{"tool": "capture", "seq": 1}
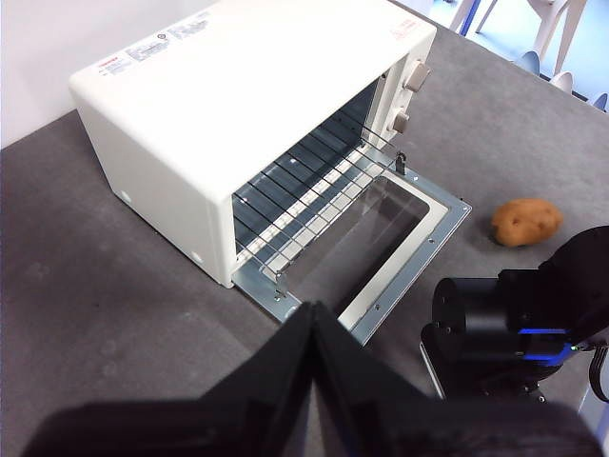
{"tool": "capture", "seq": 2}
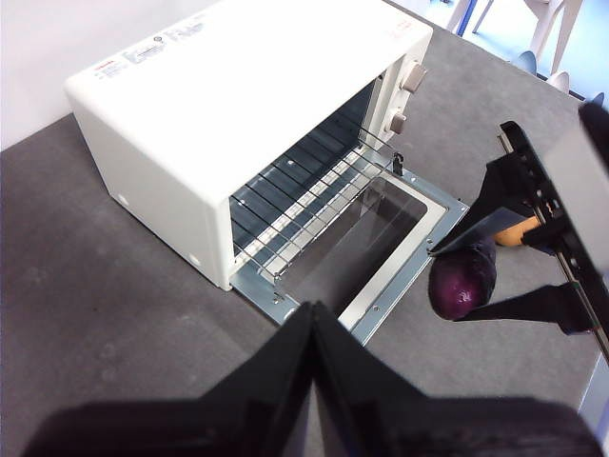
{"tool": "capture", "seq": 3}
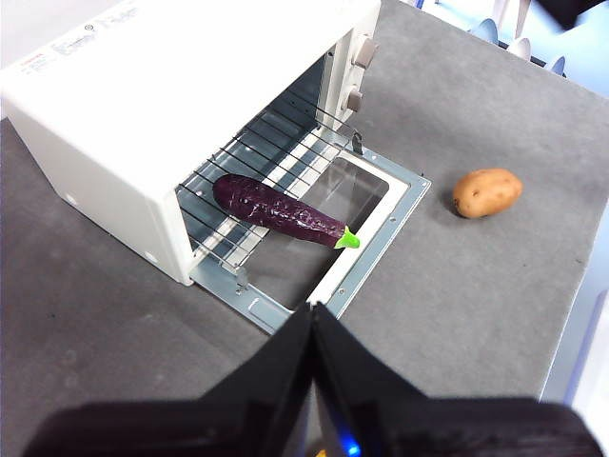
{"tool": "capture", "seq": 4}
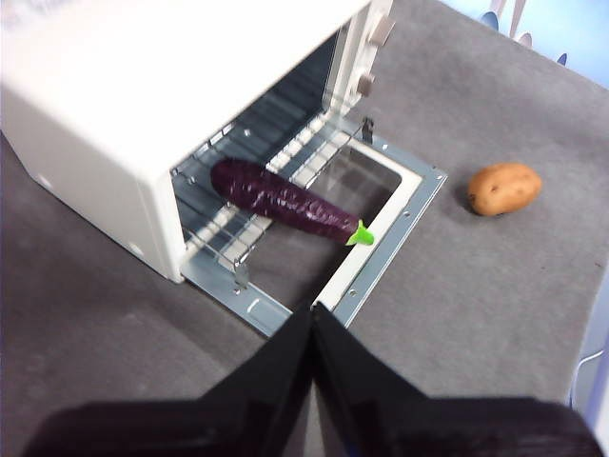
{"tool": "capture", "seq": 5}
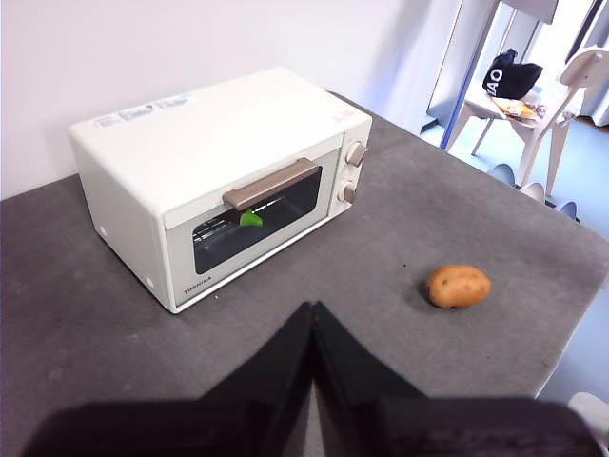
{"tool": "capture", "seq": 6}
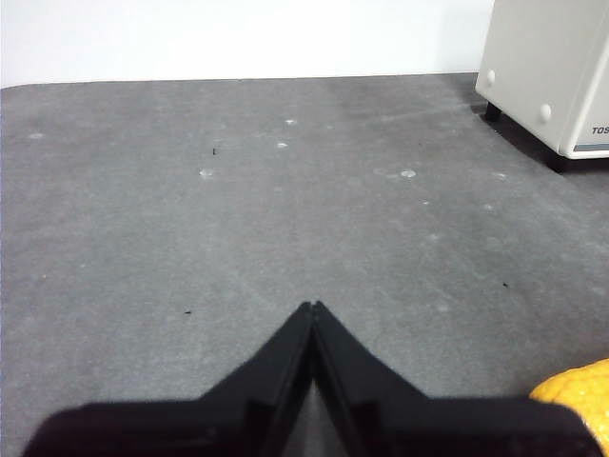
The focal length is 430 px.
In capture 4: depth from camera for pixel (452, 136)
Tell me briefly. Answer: Its depth is about 24.6 in.
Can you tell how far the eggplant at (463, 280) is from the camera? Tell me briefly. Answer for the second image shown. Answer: That's 12.1 in.
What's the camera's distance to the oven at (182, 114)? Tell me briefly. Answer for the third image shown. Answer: I'd estimate 14.7 in.
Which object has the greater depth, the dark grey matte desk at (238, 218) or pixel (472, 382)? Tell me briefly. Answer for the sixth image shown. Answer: That would be the dark grey matte desk at (238, 218).
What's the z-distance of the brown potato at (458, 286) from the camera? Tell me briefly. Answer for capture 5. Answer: Around 24.4 in.
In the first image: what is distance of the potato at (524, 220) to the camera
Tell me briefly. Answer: I'd estimate 22.3 in.
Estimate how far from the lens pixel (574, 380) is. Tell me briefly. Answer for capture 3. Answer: Maybe 19.7 in.
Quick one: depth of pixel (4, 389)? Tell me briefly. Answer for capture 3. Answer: Close to 17.1 in.
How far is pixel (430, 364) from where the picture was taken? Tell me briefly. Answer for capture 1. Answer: 15.1 in or so.
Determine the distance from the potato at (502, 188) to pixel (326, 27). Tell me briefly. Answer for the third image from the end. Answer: Roughly 11.4 in.
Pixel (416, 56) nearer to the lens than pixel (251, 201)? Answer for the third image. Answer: no
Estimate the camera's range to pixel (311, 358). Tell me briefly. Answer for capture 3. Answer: Somewhere near 4.4 in.
